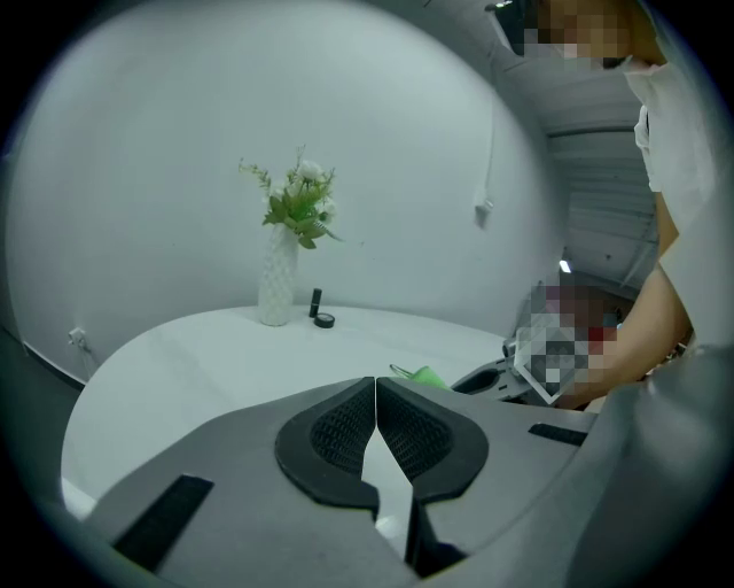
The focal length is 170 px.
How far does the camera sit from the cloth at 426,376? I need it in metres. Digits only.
0.243
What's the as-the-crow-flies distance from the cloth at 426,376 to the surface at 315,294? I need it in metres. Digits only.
0.306
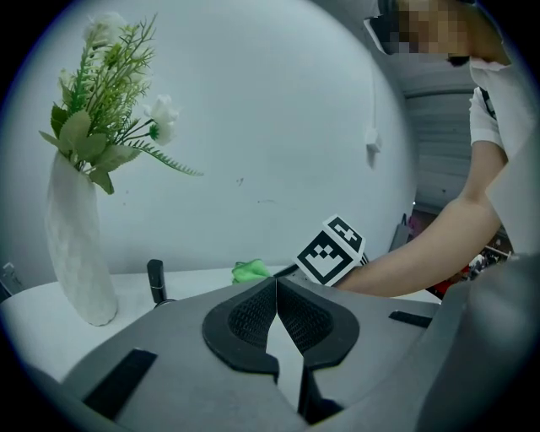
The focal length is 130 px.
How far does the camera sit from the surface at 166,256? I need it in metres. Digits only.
0.231
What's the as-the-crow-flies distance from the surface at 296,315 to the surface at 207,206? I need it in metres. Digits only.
0.257
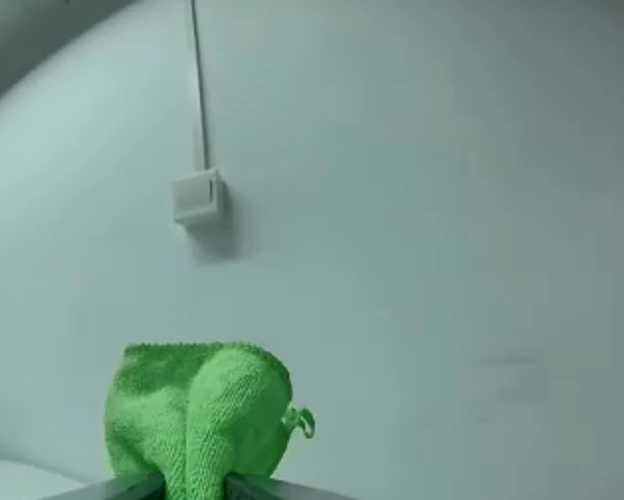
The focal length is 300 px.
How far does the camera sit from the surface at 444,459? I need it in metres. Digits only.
0.400
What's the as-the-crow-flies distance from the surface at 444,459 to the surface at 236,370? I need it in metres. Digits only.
0.463
